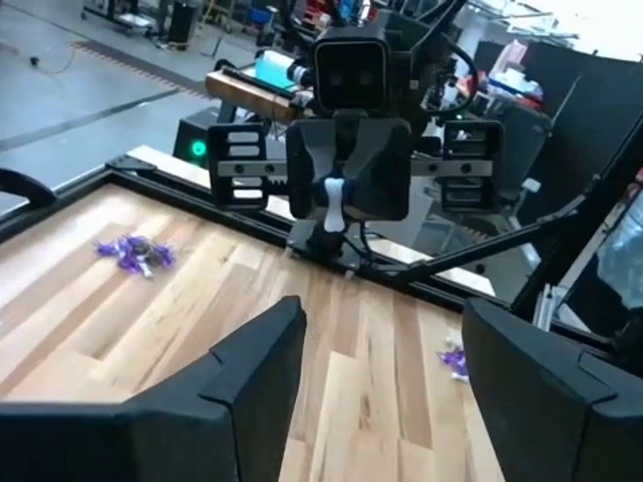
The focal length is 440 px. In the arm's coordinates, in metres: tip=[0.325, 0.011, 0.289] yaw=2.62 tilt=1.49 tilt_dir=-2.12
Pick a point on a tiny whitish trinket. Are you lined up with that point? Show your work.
Tiny whitish trinket: at (335, 202)
Where the gripper would land if lowered straight down: below the image
Error right in the image ≈ -0.013 m
Error up in the image ≈ 0.113 m
Image right, in the arm's axes = (cos(yaw), sin(yaw)) = (cos(2.62), sin(2.62)) = (-0.867, 0.498)
Image up, in the arm's axes = (-sin(yaw), cos(yaw)) = (-0.498, -0.867)
Move = error right × image right + error up × image up = -0.013 × (-0.867, 0.498) + 0.113 × (-0.498, -0.867) = (-0.045, -0.104) m
Target = tip + move = (0.325, 0.011) + (-0.045, -0.104) = (0.280, -0.093) m
Length of the move = √((-0.045)² + (-0.104)²) = 0.113 m
Lined up (within 0.02 m)? 0.113 ≥ 0.02, so no
